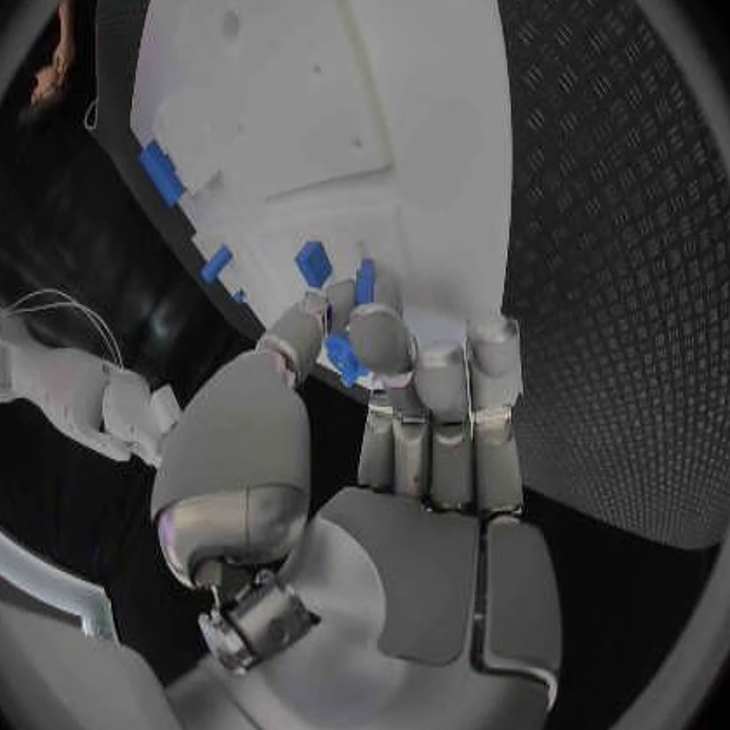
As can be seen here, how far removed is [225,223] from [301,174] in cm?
14.8

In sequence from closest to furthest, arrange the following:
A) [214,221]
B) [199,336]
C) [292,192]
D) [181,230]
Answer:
1. [292,192]
2. [214,221]
3. [181,230]
4. [199,336]

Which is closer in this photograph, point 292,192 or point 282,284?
point 292,192

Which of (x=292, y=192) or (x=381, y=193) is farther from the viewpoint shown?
(x=292, y=192)

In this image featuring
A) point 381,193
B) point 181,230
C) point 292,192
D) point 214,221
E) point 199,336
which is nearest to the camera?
point 381,193

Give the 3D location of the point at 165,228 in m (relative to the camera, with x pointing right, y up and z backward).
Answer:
(-0.427, 0.234, -0.364)

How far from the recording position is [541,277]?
0.09m

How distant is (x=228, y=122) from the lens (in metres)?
0.10

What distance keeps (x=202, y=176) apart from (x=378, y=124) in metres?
0.16

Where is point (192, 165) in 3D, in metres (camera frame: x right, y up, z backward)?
(-0.146, 0.136, -0.139)

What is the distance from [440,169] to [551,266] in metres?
0.06

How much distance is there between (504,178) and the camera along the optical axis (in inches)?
2.77

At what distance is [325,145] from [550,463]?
276 millimetres

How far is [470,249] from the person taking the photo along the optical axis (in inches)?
3.92

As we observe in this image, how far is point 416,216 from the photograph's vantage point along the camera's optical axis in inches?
4.04

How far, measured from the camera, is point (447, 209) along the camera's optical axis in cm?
9.2

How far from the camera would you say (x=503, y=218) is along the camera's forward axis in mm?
81

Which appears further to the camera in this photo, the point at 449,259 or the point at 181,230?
the point at 181,230

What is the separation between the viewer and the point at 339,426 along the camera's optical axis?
48.1 cm

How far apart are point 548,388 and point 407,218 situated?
0.418 feet

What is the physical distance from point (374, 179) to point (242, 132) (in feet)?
0.29

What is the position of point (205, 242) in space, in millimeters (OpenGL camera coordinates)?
(-201, 124, -242)

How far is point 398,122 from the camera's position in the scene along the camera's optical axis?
75 mm
